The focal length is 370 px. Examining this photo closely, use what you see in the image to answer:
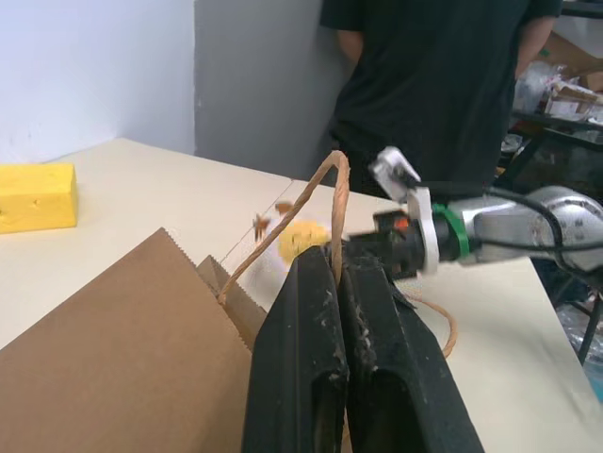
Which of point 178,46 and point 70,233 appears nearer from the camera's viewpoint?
point 70,233

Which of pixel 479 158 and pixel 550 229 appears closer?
pixel 550 229

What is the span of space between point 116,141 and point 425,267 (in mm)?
679

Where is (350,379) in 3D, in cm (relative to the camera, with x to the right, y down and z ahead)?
(0.8, 2.5, 6.1)

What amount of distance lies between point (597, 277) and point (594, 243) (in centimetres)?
4.0

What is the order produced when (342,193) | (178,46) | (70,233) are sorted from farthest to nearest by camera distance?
1. (178,46)
2. (70,233)
3. (342,193)

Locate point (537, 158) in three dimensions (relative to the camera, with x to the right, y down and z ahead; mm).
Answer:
(689, -204, 1068)

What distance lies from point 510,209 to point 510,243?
0.027m

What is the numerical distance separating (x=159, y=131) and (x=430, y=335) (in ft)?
2.925

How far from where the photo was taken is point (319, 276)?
7.4 cm

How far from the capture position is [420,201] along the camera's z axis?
1.002 ft

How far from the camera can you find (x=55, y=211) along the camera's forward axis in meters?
0.435

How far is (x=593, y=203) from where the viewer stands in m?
0.291

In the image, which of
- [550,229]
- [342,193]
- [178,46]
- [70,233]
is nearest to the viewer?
[342,193]

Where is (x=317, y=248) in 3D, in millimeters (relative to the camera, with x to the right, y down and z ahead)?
(4, 5, 86)

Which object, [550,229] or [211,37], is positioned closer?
[550,229]

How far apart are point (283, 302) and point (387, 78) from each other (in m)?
0.891

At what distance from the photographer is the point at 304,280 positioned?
0.241 ft

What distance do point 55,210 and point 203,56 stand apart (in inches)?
23.24

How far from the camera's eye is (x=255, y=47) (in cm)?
85.7

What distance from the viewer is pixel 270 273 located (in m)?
0.416

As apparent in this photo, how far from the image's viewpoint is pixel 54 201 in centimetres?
42.9

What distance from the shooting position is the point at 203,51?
2.859 ft
